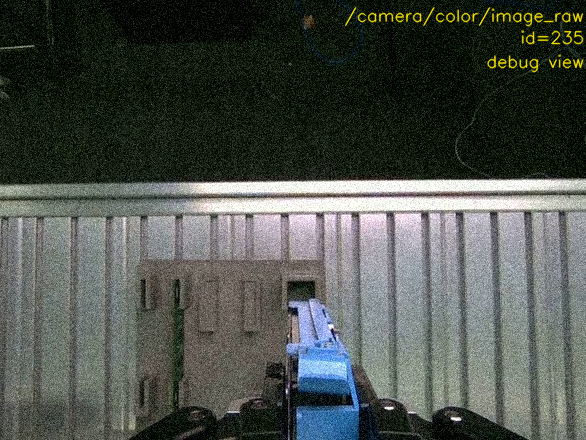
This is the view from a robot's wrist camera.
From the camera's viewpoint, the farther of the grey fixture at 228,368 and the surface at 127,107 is the surface at 127,107.
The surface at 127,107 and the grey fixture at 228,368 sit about 114.0 centimetres from each other.
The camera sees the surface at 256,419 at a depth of 10.1 centimetres.
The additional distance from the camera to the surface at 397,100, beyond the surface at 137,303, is 87.9 centimetres.
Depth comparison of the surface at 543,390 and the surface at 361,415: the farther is the surface at 543,390.
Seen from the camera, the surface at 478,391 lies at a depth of 40.6 centimetres.
